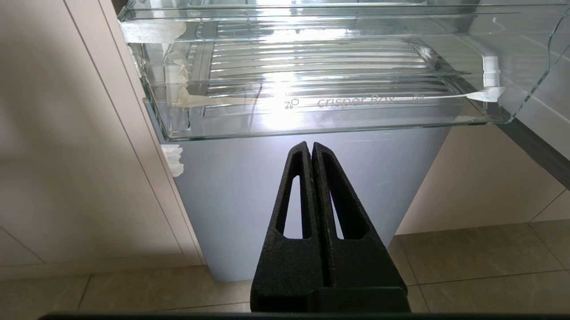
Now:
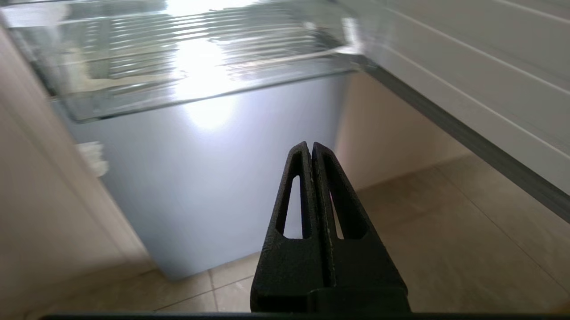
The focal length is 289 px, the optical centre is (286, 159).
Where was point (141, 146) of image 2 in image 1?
[219, 156]
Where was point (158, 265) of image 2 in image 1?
[209, 265]
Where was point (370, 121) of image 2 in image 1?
[463, 162]
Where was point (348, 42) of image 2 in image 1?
[484, 88]
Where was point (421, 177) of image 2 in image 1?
[507, 231]
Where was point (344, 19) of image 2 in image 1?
[480, 56]
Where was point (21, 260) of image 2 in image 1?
[95, 231]
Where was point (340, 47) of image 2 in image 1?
[472, 93]
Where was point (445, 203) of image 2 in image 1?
[535, 270]
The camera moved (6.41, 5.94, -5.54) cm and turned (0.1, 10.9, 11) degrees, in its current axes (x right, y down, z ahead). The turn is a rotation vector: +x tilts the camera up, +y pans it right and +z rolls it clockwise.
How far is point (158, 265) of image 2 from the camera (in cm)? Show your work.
Same point in image 1: (209, 265)
Lens distortion: small
With the camera's turn undone = (209, 265) rotated by (-0.1, -10.9, -11) degrees = (170, 292)
Shift in y = 292 - 265 = 27 px
Pixels from centre = 292 - 159 = 133 px
Depth = (focal length * move down - pixels from centre * move ahead) / shift = (289 * 5.94 - 133 * (-5.54)) / 27 = (1716.66 - (-736.82)) / 27 = 2453.48 / 27 = 90.9 cm
